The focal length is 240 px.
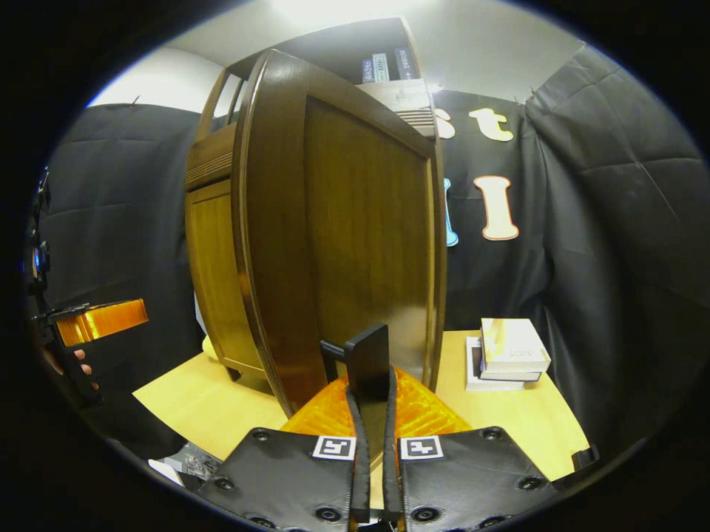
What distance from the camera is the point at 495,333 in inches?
23.06

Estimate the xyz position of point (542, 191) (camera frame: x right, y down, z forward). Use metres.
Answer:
(0.812, -0.388, 0.750)

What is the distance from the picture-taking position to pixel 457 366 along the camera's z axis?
62.1 centimetres

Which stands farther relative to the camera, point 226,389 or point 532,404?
point 226,389

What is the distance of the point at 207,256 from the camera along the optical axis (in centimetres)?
45.2

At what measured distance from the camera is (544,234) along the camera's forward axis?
0.777 meters

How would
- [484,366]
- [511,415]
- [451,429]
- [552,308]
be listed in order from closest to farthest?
[451,429], [511,415], [484,366], [552,308]

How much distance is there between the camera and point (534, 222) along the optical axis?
2.609 feet

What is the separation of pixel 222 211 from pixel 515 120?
130.4 cm

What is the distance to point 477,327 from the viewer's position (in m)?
0.942

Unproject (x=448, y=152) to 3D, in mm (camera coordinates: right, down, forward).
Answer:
(401, -577, 880)

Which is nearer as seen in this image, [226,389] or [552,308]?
[226,389]

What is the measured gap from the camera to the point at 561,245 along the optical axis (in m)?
0.674

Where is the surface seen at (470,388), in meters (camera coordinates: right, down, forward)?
(0.302, 0.372, 0.498)

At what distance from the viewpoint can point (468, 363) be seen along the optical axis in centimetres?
60.3

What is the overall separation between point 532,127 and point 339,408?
1.342 meters

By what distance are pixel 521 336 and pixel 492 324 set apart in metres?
0.124

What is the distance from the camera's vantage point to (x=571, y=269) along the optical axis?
2.051 feet

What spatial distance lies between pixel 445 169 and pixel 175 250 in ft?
4.031

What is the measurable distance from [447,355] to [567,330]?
0.549m

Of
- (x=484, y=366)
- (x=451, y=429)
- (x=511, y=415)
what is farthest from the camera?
(x=484, y=366)

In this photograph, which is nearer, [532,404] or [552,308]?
[532,404]

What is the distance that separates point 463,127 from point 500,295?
2.972ft
